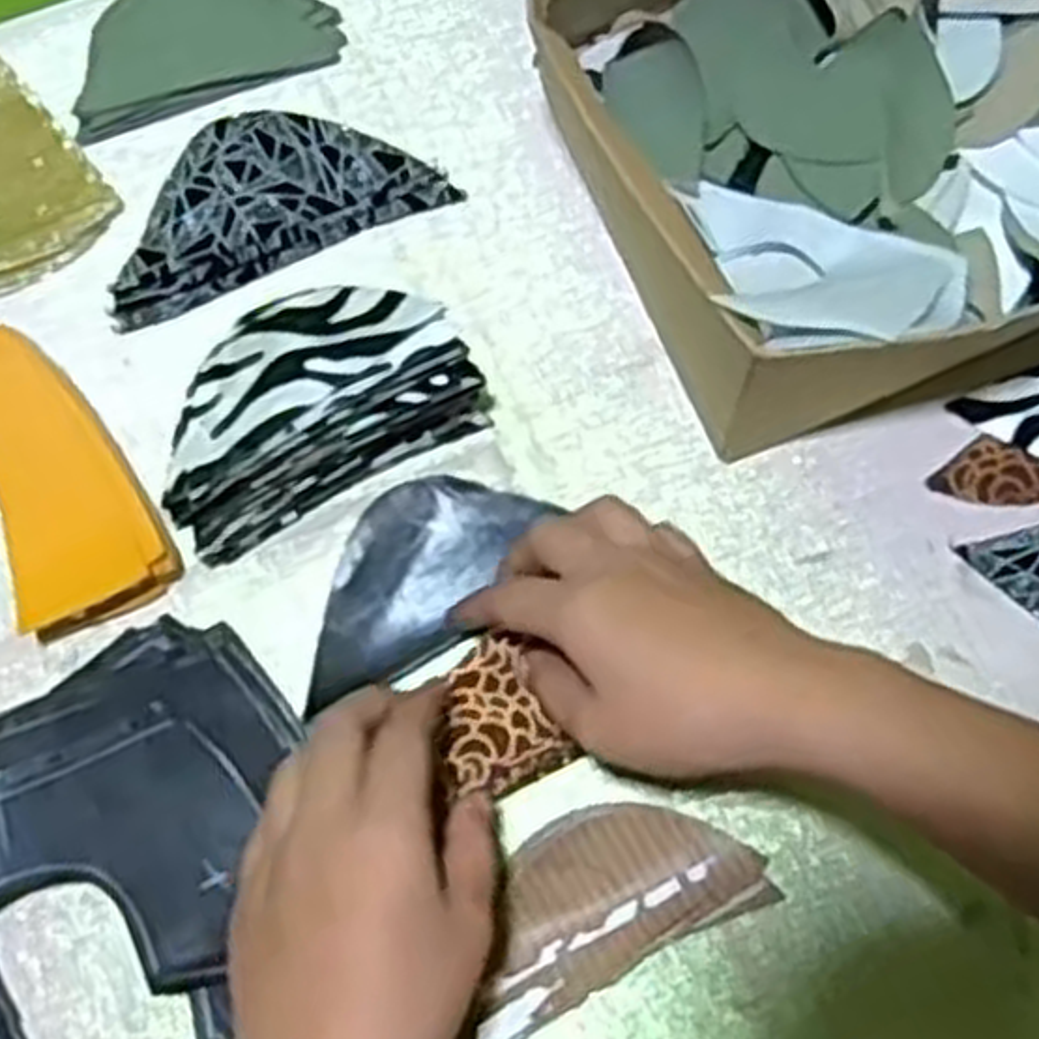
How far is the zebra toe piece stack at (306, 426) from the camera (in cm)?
52.5
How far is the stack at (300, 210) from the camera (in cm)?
59.6
